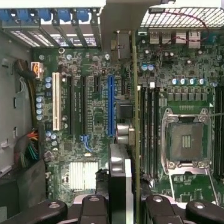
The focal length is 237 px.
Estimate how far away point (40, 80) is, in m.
0.36
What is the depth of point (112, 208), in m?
0.12
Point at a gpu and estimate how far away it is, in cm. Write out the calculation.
Location: (122, 202)
Endpoints: (109, 194), (132, 194)
Size in pixels = 132 - 109 = 23 px
Real size ≈ 1.2 cm
Depth = focal length * real size / size in pixels = 237 * 1.2 / 23 = 12.4 cm
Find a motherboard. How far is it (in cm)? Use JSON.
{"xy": [183, 81], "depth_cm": 35.1}
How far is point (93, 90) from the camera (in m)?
0.36
